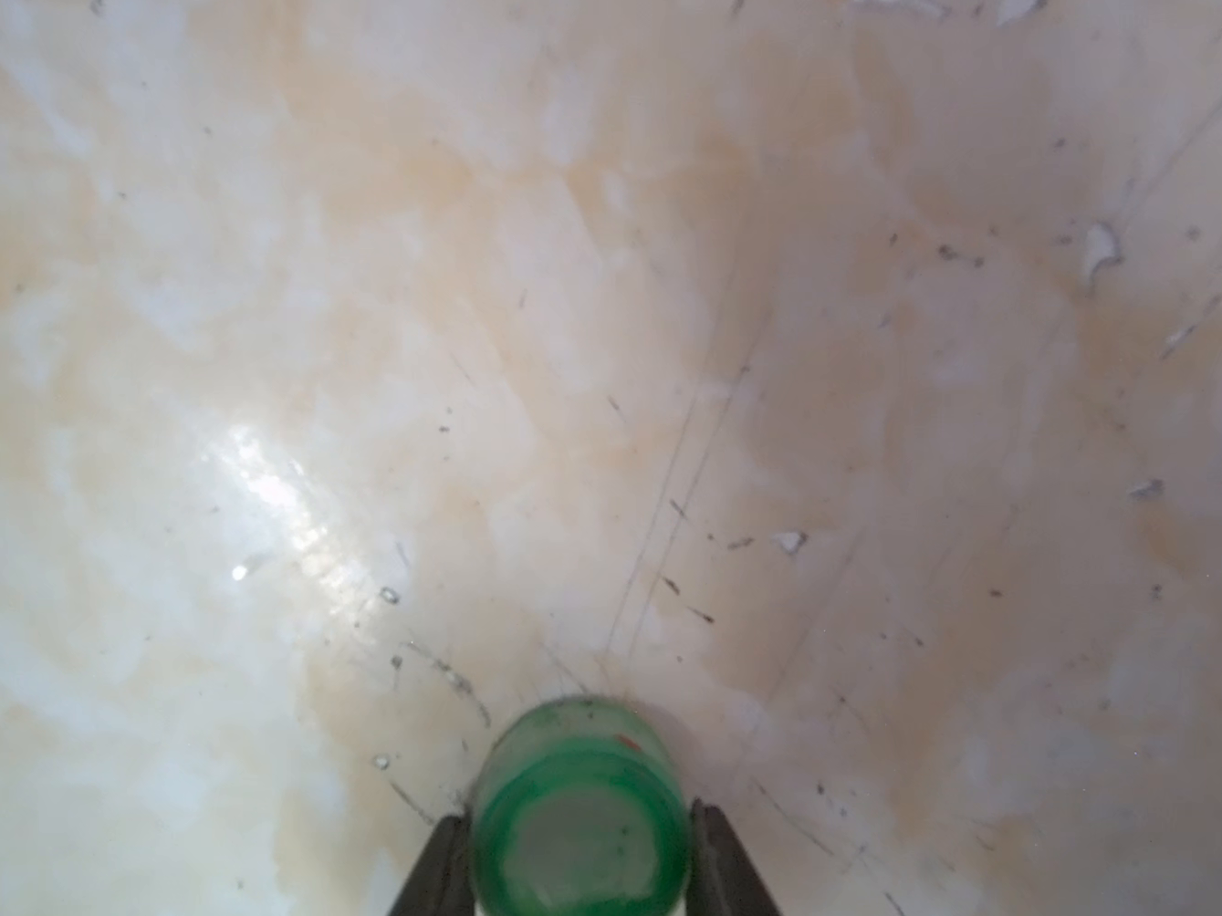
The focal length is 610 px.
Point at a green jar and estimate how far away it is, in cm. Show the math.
Position in the image: (578, 801)
Edge pixels: (472, 831), (688, 828)
Span in pixels = sqrt((688 - 472)^2 + (831 - 828)^2) = 216 px
Actual span: about 3.1 cm
Distance = focal length * actual span / span in pixels = 610 * 3.1 / 216 = 8.8 cm
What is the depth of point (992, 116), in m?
0.090
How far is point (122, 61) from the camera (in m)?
0.082
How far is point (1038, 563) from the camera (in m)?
0.101
